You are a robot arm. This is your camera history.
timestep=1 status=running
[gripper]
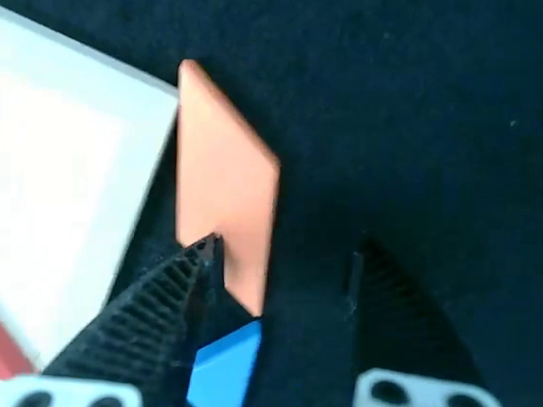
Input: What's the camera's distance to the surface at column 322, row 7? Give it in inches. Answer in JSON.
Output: {"value_in": 4.1}
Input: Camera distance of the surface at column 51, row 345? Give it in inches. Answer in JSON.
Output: {"value_in": 5.8}
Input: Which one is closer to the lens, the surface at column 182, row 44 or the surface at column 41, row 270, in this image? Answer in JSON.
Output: {"value": "surface at column 182, row 44"}
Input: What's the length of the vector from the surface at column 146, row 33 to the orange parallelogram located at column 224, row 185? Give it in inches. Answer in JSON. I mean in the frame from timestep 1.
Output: {"value_in": 1.7}
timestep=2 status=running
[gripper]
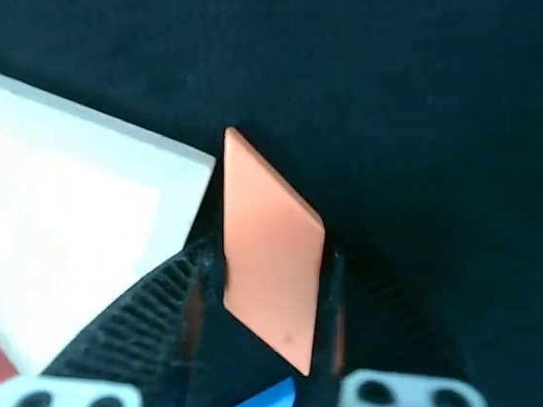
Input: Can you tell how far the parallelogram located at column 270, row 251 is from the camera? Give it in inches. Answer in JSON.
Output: {"value_in": 4.7}
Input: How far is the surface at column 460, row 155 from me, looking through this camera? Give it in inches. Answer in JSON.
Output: {"value_in": 4.4}
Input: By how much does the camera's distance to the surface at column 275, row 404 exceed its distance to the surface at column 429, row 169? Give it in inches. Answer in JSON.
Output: {"value_in": 1.1}
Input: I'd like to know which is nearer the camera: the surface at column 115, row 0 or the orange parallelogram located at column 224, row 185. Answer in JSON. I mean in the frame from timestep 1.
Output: {"value": "surface at column 115, row 0"}
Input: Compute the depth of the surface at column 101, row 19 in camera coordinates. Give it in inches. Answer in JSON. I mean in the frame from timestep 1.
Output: {"value_in": 4.1}
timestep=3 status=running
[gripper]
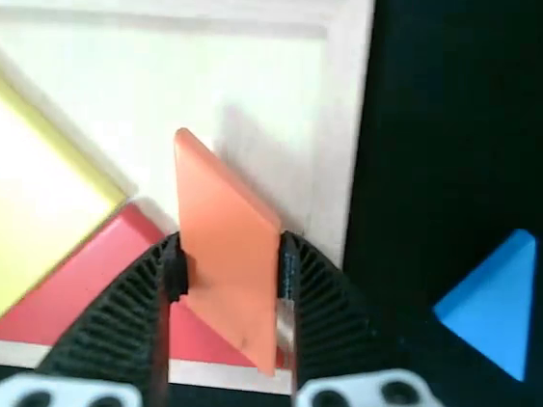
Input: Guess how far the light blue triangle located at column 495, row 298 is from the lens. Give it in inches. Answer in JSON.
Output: {"value_in": 5.2}
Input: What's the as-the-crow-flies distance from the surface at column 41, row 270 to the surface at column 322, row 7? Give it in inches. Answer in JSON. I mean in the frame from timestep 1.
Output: {"value_in": 4.4}
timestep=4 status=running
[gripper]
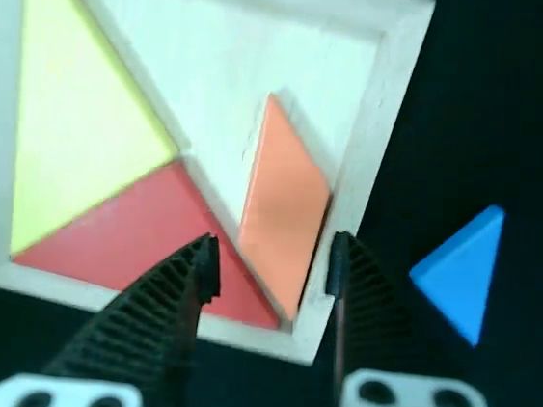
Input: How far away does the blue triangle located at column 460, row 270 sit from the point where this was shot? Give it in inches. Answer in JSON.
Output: {"value_in": 6.0}
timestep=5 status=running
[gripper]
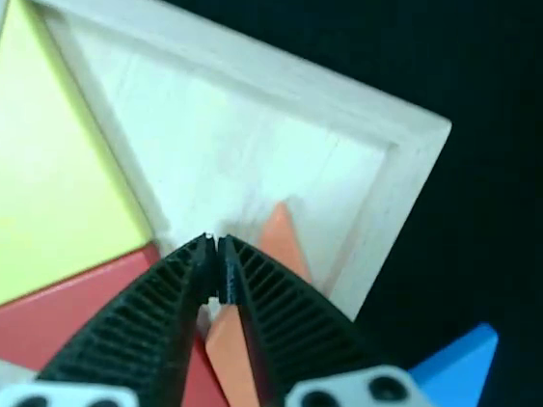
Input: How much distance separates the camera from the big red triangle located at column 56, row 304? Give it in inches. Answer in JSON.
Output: {"value_in": 4.9}
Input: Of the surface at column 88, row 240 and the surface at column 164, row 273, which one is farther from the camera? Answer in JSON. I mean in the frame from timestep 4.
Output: {"value": "surface at column 88, row 240"}
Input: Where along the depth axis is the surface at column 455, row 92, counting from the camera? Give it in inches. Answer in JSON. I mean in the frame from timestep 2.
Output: {"value_in": 4.2}
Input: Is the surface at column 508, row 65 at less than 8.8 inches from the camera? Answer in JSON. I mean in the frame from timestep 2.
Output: {"value": true}
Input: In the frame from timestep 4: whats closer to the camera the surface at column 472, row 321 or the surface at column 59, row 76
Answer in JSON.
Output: {"value": "surface at column 59, row 76"}
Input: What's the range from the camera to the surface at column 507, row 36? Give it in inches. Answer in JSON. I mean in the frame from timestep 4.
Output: {"value_in": 5.2}
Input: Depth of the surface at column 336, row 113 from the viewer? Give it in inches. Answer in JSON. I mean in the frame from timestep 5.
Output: {"value_in": 4.5}
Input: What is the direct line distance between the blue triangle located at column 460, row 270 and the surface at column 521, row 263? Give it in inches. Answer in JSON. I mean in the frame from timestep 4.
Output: {"value_in": 0.9}
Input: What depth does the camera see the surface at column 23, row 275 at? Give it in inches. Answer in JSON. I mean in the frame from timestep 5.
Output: {"value_in": 4.8}
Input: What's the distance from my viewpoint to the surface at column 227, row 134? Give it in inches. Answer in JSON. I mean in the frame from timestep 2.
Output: {"value_in": 4.2}
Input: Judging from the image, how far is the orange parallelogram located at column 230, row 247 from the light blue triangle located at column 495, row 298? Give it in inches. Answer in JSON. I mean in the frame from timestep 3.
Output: {"value_in": 3.1}
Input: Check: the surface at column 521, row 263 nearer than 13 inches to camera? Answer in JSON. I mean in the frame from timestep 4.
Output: {"value": true}
